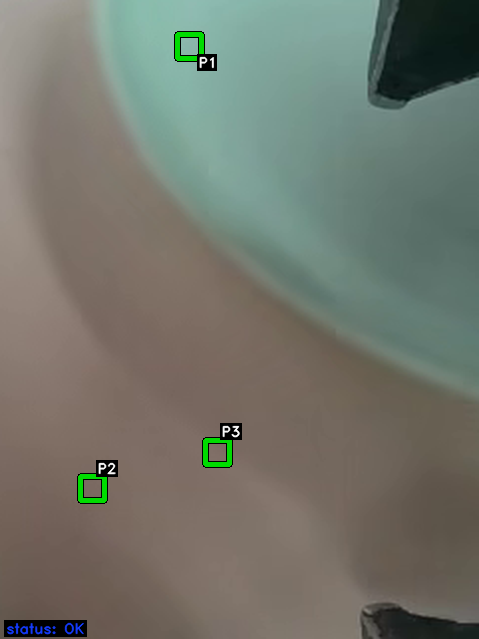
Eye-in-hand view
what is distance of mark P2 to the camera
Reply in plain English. Seen from the camera, mark P2 lies at a depth of 12.6 cm.
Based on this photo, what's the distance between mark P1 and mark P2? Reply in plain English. The distance from mark P1 to mark P2 is 9.0 cm.
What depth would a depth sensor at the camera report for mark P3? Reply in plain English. The distance from the camera to mark P3 is 12.6 cm.
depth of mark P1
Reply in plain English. The estimated depth of mark P1 from the camera is 16.3 cm.
